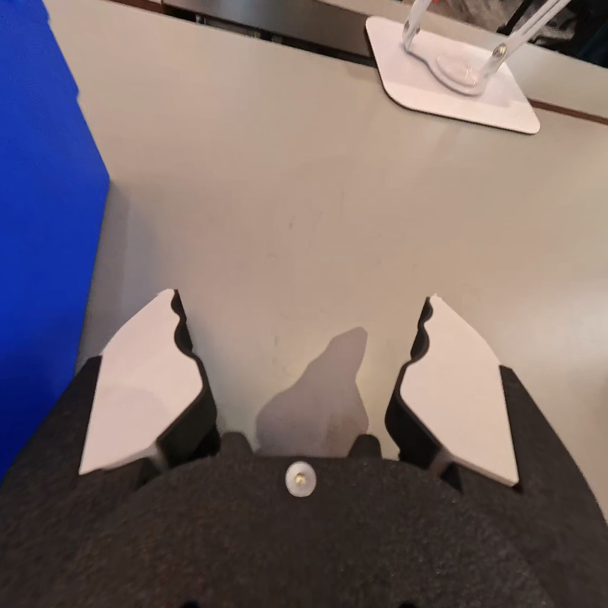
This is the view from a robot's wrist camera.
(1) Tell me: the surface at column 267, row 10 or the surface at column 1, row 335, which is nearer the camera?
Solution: the surface at column 1, row 335
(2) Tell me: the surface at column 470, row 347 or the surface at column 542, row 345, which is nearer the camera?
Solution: the surface at column 470, row 347
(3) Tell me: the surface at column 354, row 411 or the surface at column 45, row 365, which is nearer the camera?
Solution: the surface at column 45, row 365
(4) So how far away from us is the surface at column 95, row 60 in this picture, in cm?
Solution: 19.9 centimeters
